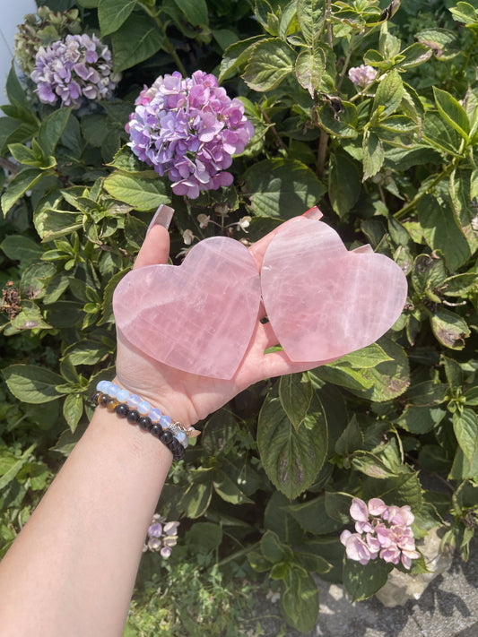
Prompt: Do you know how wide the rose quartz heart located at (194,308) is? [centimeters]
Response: 10.4 cm.

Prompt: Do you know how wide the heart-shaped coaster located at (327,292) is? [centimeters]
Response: 10.4 cm.

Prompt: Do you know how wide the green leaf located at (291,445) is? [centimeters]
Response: 5.6 cm.

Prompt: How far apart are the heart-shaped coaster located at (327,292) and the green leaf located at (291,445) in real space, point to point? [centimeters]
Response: 14.8 cm.

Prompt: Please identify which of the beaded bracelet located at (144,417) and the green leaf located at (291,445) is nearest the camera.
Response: The beaded bracelet.

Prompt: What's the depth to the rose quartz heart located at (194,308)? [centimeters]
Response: 54.6 cm.

